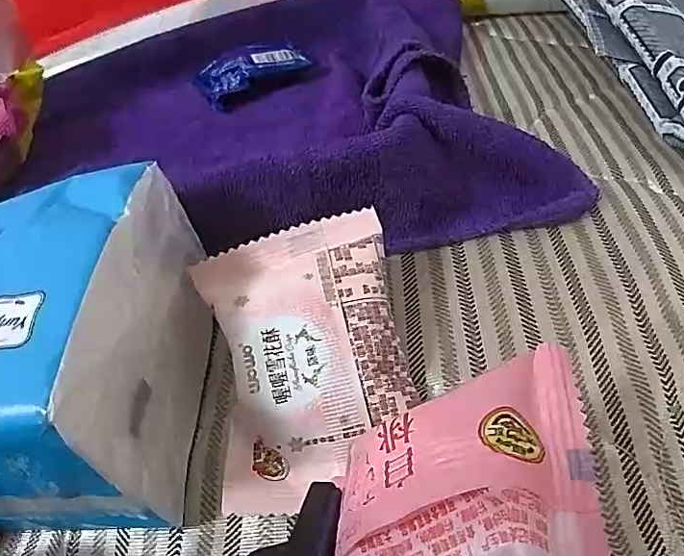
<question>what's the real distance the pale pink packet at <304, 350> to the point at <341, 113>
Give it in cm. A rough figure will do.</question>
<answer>13</answer>
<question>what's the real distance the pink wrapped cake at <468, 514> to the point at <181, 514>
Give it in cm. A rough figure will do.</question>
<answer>8</answer>
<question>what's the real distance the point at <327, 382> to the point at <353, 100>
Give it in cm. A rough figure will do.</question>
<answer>15</answer>
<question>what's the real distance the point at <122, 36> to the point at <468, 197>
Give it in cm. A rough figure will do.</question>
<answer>29</answer>
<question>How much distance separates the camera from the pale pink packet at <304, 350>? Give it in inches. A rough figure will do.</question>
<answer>6</answer>
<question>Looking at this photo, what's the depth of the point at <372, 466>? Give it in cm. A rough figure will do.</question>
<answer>10</answer>
